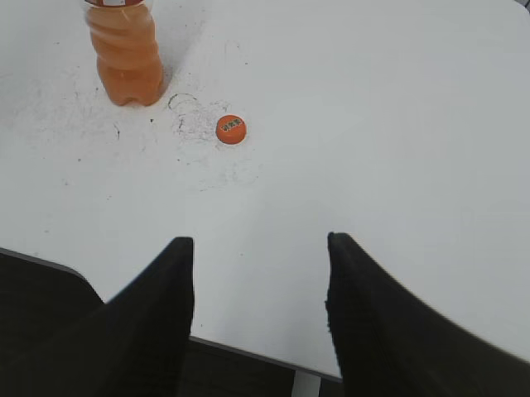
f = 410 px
What planar move lines the claw up with the bottle at pixel column 122, row 24, no forward motion? Answer: 11.1 cm left, 5.3 cm up
How far does the orange cap at pixel column 230, row 126 sit to either side of the jaws? Answer: 2.6 cm left
the depth at the bottle at pixel column 122, row 24? Answer: approximately 33.9 cm
Tell me how much farther the gripper must advance to line up with the orange cap at pixel column 230, row 126. Answer: approximately 28.3 cm
